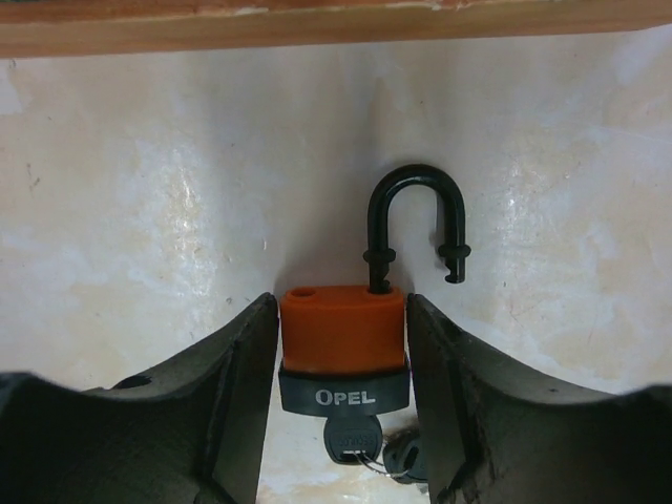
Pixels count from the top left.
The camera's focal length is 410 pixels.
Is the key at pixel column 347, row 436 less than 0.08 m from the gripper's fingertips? Yep.
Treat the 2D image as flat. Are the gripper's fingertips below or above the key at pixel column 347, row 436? Above.
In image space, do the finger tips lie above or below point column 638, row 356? Above.
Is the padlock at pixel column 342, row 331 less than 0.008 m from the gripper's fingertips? Nope.
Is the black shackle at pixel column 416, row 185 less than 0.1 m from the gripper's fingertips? Yep.
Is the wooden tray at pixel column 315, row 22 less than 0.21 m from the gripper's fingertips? Yep.
